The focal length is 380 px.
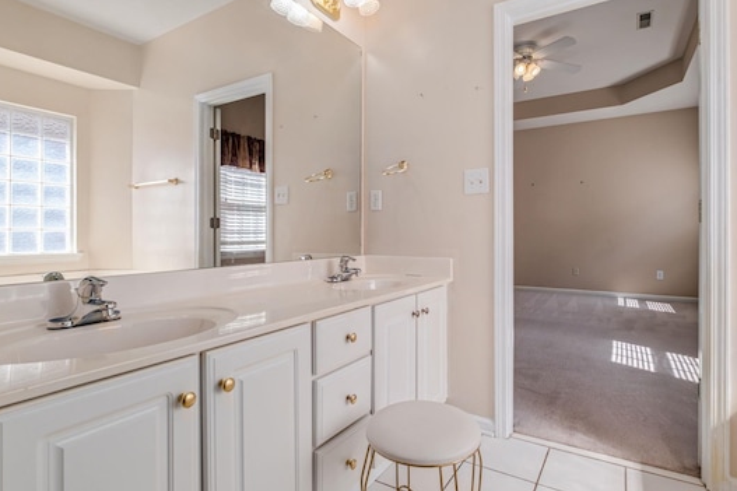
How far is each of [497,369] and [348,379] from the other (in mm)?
883

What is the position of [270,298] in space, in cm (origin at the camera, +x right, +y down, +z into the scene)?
(-34, 19, 138)

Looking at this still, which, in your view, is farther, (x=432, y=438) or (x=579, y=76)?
(x=579, y=76)

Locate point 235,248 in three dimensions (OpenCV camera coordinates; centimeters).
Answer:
(-54, 1, 160)

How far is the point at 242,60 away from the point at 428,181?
1.03 metres

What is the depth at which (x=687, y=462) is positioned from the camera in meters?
1.60

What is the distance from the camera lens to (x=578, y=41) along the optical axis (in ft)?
11.1

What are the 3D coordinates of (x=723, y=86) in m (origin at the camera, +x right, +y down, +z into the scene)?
(1.33, -0.60, 1.32)

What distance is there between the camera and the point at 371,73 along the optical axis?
2.20 metres

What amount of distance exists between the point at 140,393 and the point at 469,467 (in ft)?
4.62

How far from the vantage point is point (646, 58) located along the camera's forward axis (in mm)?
3756

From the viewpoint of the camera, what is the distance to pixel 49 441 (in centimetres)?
65

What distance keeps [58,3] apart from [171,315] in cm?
91

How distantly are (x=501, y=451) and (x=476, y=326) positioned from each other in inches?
22.0

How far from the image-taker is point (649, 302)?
4.92 meters

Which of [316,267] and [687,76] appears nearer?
[316,267]

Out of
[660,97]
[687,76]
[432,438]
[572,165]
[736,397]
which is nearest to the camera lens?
[432,438]

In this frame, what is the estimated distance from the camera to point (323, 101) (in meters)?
2.02

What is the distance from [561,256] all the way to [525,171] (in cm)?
149

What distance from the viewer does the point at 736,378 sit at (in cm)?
135

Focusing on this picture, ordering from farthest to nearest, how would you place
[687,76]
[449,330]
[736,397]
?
[687,76], [449,330], [736,397]

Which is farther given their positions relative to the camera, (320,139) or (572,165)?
(572,165)

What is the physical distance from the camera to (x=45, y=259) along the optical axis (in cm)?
108
